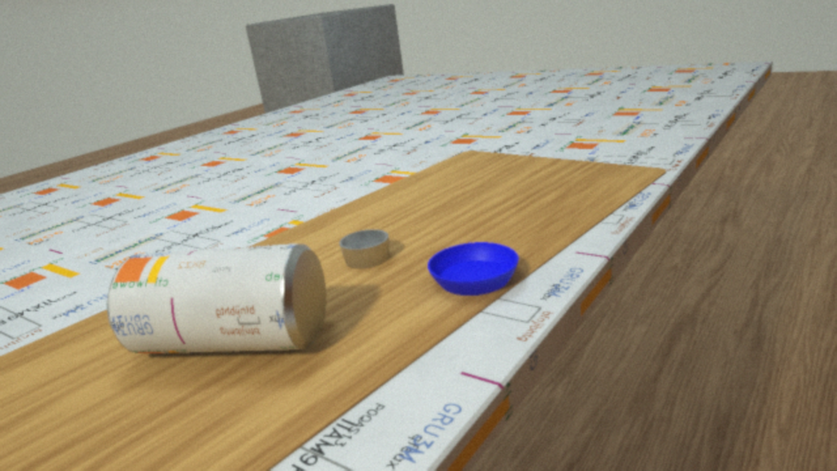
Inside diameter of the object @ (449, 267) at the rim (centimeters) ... 6
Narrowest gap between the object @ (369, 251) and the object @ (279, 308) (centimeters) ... 7
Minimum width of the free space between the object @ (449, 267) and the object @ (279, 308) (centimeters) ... 7
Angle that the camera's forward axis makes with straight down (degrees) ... 68
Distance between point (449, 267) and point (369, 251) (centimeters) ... 7
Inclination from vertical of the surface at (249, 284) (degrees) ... 42
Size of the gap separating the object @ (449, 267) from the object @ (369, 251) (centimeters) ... 5
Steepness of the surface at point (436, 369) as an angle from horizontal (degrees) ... 0
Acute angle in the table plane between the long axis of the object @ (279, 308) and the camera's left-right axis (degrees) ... 9
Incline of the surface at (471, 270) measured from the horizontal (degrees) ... 0
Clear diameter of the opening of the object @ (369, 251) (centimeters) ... 4
